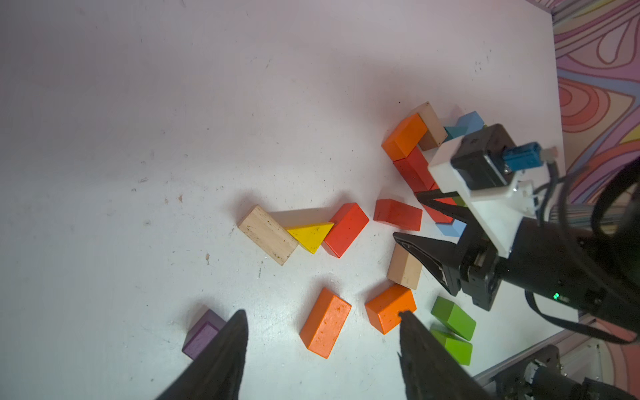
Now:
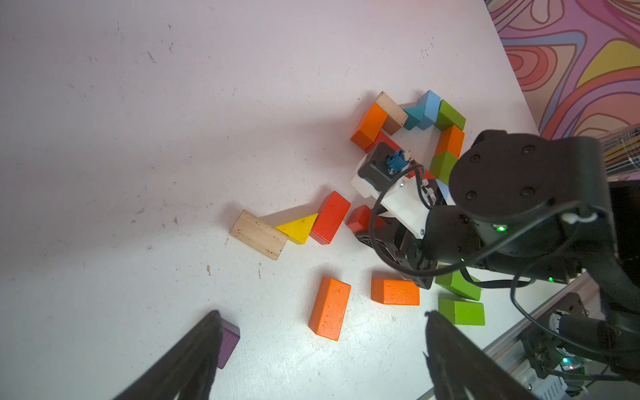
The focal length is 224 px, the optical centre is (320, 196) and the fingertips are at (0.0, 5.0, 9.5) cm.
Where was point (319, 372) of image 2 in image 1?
[301, 382]
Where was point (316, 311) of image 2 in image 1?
[311, 323]
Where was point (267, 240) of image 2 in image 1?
[276, 243]
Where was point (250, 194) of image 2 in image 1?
[265, 185]
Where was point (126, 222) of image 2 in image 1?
[125, 189]
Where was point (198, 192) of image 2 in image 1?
[210, 171]
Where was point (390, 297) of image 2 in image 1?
[387, 323]
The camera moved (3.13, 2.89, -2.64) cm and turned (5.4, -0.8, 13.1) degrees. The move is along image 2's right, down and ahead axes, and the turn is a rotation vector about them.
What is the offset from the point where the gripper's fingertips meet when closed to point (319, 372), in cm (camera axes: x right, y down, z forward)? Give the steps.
In image 1: (301, 382)
Lens distortion: small
With the camera's turn undone = (301, 382) rotated by (-5.4, 0.8, -13.1) degrees = (352, 420)
Disparity in y = 420 − 372 = 48 px
Pixels from centre = 420 − 196 = 224 px
Depth = (focal length × move down − pixels from centre × move ahead) / disparity = (224 × 2.89 − 224 × (-2.64)) / 48 = (647.36 − (-591.36)) / 48 = 1238.72 / 48 = 25.8 cm
Right of the camera ≈ -0.1 cm
Down from the camera ≈ 19.0 cm
From the fingertips = (right, down, depth) − fingertips = (-0.1, 19.0, 25.8) − (0.0, 5.0, 9.5) = (-0.1, 14.0, 16.3) cm
If I closed now, would that point be between the fingertips? no
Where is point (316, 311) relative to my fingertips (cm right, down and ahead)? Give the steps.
In image 1: (311, 323)
Lens distortion: small
With the camera's turn undone = (311, 323) rotated by (-5.4, 0.8, -13.1) degrees = (347, 351)
Disparity in y = 351 − 311 = 40 px
Pixels from centre = 351 − 196 = 155 px
Depth = (focal length × move down − pixels from centre × move ahead) / disparity = (224 × 2.89 − 155 × (-2.64)) / 40 = (647.36 − (-409.2)) / 40 = 1056.56 / 40 = 26.4 cm
Right of the camera ≈ -0.4 cm
Down from the camera ≈ 12.7 cm
From the fingertips = (right, down, depth) − fingertips = (-0.4, 12.7, 26.4) − (0.0, 5.0, 9.5) = (-0.4, 7.7, 16.9) cm
If I closed now, would that point be between the fingertips? no
